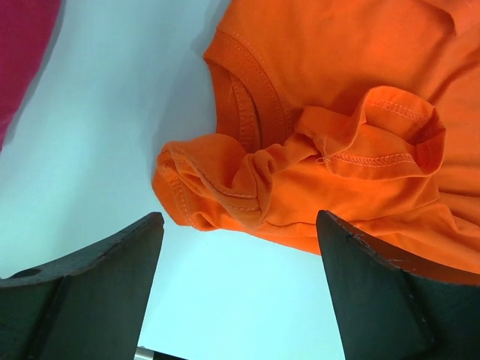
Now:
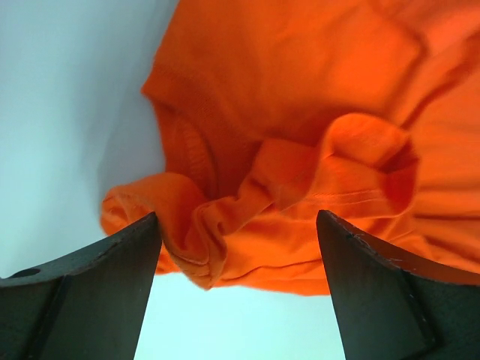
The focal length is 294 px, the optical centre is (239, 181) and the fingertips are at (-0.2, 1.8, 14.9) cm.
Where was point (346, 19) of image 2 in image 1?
[381, 2]
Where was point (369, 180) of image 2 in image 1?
[400, 146]
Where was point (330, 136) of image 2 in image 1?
[365, 105]
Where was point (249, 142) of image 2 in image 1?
[291, 110]
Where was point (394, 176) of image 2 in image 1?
[422, 146]
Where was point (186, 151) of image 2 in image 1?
[237, 112]
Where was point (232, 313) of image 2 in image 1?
[267, 274]
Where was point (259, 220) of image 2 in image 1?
[301, 172]
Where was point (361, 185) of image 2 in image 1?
[392, 149]
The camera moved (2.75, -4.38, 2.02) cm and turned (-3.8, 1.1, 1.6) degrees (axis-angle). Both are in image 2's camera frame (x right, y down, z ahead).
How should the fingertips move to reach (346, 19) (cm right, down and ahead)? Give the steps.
In image 1: (381, 2)
Lens distortion: small
With the camera's turn undone = (381, 2) rotated by (3.8, -1.1, -1.6) degrees = (375, -28)
Disparity in y = -28 − 19 = -47 px
Pixels from centre = -28 − 181 = -209 px
Depth = (focal length × move down − pixels from centre × move ahead) / disparity = (294 × (-4.38) − (-209) × 2.02) / (-47) = (-1287.72 − (-422.18)) / (-47) = -865.54 / (-47) = 18.4 cm
Right of the camera ≈ 6.9 cm
Down from the camera ≈ -10.2 cm
From the fingertips = (right, down, depth) − fingertips = (6.9, -10.2, 18.4) − (-0.2, 1.8, 14.9) = (7.1, -12.0, 3.5) cm
Is that point where the fingertips would close? no
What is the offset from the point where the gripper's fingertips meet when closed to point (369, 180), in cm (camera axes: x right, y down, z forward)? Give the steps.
In image 1: (400, 146)
Lens distortion: small
With the camera's turn undone = (400, 146) rotated by (3.8, -1.1, -1.6) degrees = (393, 122)
Disparity in y = 122 − 180 = -58 px
Pixels from centre = 122 − 181 = -59 px
Depth = (focal length × move down − pixels from centre × move ahead) / disparity = (294 × (-4.38) − (-59) × 2.02) / (-58) = (-1287.72 − (-119.18)) / (-58) = -1168.54 / (-58) = 20.1 cm
Right of the camera ≈ 9.1 cm
Down from the camera ≈ -0.1 cm
From the fingertips = (right, down, depth) − fingertips = (9.1, -0.1, 20.1) − (-0.2, 1.8, 14.9) = (9.3, -1.9, 5.2) cm
Is that point where the fingertips would close? no
